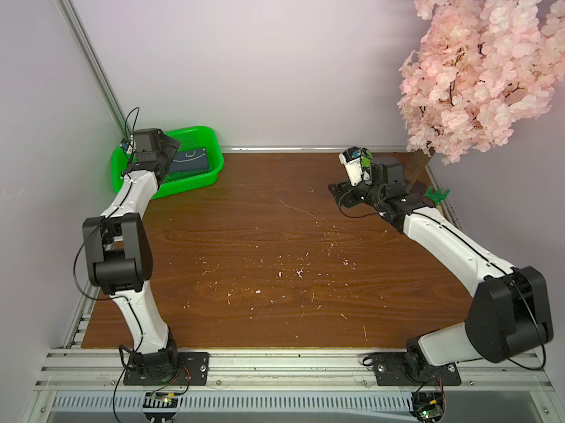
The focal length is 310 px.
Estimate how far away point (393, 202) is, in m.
0.62
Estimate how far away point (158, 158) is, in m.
0.81
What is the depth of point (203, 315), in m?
0.84
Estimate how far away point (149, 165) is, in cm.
71.6
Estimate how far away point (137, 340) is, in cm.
61.8
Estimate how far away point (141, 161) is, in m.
0.76
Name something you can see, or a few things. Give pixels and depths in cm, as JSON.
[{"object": "pink artificial blossom tree", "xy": [465, 80], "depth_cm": 68.9}]
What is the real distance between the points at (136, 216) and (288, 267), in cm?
53.2
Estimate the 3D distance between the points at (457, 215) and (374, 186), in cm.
60.0
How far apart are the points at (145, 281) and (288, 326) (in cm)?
45.1
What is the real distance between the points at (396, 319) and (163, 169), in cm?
73.4
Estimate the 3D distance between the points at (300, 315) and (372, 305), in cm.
20.8
